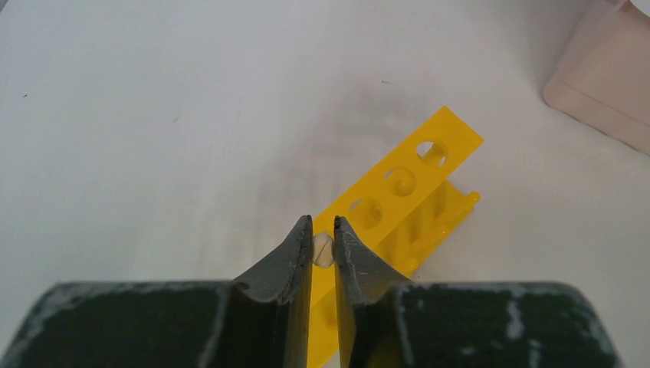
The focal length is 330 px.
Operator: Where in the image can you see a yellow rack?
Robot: column 454, row 137
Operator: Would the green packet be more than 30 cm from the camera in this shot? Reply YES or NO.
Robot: Green packet not visible
